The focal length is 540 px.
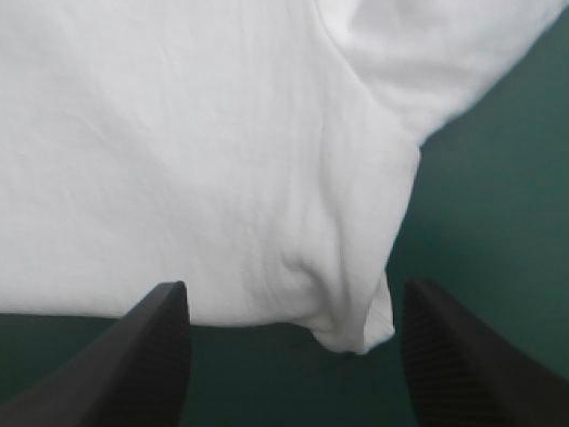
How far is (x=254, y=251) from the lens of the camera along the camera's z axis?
7.70 inches

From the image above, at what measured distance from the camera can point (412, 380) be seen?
11.7 cm

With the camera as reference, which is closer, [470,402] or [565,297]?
[470,402]

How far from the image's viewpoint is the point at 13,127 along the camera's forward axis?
200mm

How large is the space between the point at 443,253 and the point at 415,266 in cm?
1.1

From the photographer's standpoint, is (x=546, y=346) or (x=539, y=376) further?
(x=546, y=346)

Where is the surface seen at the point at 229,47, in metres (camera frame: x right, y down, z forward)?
(-0.019, -0.058, 0.183)

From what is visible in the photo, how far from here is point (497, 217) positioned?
18.8cm

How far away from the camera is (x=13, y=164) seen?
20.2 centimetres

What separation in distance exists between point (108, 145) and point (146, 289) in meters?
0.06

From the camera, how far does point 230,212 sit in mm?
196

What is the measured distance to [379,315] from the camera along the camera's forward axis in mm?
192

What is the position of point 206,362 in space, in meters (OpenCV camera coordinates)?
(-0.029, 0.056, 0.207)

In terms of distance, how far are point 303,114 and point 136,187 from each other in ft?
0.22

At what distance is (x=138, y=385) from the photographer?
0.298ft

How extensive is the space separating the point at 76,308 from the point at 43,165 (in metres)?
0.06

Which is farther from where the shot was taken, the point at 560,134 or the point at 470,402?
the point at 560,134

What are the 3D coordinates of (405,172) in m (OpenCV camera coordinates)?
(0.041, -0.014, 0.183)

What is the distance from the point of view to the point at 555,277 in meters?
0.19

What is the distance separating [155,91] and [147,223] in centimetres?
4.8

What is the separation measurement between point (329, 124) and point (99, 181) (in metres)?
0.09
